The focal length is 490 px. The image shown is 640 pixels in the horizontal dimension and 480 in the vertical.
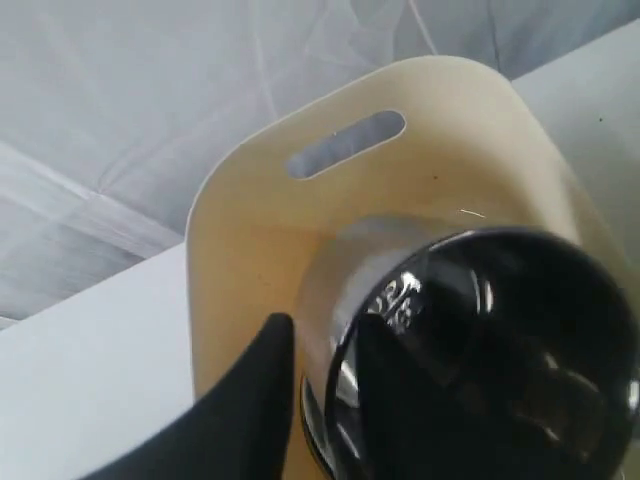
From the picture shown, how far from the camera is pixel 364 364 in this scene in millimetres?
90

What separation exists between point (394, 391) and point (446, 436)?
1.4cm

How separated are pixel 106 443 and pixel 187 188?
0.234m

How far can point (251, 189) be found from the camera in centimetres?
28.9

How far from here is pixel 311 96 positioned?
1.417 ft

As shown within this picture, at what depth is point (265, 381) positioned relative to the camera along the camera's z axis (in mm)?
82

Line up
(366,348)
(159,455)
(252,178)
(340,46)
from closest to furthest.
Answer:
(159,455), (366,348), (252,178), (340,46)

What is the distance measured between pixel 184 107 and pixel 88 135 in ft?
0.271

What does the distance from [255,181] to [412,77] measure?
105 millimetres

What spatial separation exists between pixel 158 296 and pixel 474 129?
31.7 centimetres

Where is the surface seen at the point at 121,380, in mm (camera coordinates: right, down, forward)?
(-170, 140, 427)

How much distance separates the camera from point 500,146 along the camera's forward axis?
0.853 feet

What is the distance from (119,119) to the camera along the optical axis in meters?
0.403

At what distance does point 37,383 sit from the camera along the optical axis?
1.540 feet

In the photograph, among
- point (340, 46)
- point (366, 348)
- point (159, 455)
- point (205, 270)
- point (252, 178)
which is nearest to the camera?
point (159, 455)

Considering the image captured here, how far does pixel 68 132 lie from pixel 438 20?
12.25 inches

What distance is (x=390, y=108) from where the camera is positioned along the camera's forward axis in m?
0.268

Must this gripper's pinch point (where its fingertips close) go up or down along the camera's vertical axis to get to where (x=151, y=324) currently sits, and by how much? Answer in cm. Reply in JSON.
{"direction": "down", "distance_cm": 6.3}

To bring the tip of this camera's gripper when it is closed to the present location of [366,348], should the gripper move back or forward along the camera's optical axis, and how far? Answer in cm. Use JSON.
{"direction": "back", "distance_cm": 2.7}

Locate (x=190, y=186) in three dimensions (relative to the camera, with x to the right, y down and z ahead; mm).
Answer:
(-128, -31, 489)

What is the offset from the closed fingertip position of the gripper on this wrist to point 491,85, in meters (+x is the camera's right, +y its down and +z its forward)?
(0.076, -0.091, 0.104)

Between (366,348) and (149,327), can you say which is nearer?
(366,348)

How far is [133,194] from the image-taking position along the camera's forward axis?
48.0 cm

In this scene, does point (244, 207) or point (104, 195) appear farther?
point (104, 195)

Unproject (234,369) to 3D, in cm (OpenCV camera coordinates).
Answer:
(-1.5, 2.7, 8.7)

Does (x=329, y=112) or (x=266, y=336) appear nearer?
(x=266, y=336)

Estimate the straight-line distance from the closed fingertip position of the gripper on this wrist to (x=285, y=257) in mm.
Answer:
207
